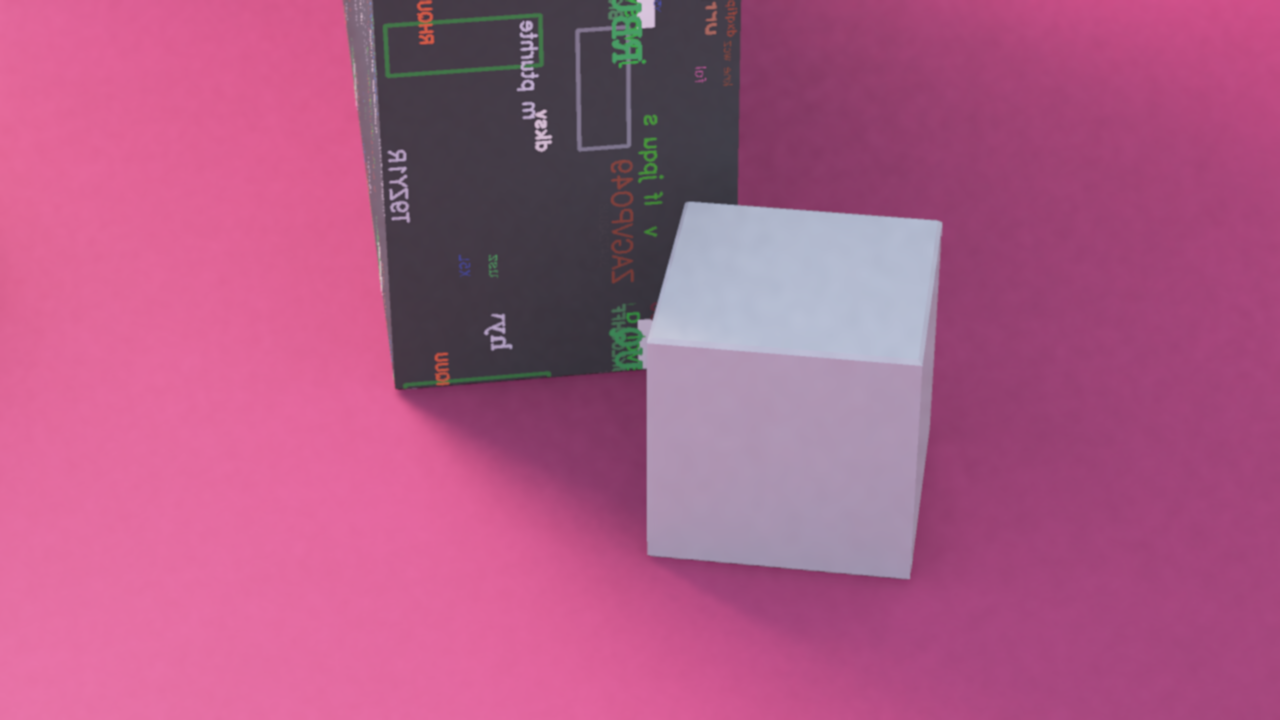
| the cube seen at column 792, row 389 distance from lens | 40.1 cm |
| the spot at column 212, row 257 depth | 48.6 cm |
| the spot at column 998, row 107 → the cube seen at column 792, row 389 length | 14.0 cm |
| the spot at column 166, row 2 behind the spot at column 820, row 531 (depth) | 14.7 cm |
